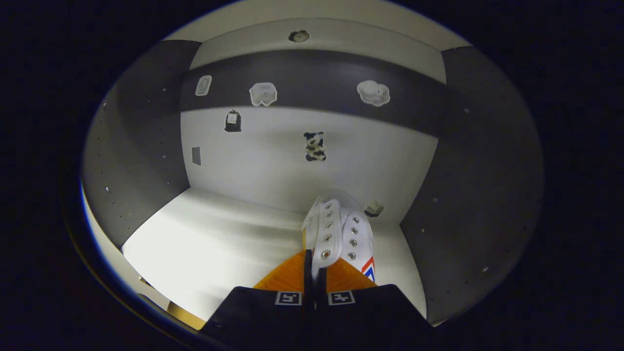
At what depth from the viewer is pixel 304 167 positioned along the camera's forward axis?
0.768ft

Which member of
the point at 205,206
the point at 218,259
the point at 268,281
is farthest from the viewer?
the point at 205,206

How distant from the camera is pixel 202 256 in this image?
152 millimetres

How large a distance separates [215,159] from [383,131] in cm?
28.6

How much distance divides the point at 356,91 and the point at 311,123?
8.1 centimetres

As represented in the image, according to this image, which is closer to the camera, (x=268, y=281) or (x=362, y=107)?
(x=268, y=281)

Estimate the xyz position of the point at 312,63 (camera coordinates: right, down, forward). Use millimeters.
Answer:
(0, -180, 154)

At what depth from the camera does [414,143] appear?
0.627 ft

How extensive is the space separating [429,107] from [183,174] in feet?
1.622

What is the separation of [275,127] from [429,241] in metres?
0.299

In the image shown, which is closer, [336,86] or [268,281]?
[268,281]

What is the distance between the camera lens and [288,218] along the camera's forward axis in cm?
26.6

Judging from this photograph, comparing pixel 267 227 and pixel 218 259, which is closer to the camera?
pixel 218 259

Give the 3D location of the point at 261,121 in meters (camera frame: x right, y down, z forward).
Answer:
(-0.076, -0.096, 0.205)

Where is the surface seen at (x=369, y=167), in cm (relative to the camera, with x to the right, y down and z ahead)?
(8.4, -2.0, 22.1)

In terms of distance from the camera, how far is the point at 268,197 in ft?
0.892

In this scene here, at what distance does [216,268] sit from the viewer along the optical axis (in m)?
0.141

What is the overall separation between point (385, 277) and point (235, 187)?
0.308 m

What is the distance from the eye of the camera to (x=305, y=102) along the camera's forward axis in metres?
0.186

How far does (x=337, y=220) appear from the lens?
146 mm

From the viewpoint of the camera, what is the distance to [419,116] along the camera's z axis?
0.556 ft

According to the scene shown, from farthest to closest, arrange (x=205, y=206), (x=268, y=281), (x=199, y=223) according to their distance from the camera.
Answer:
(x=205, y=206), (x=199, y=223), (x=268, y=281)

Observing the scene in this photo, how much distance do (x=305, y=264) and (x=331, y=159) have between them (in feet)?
0.537
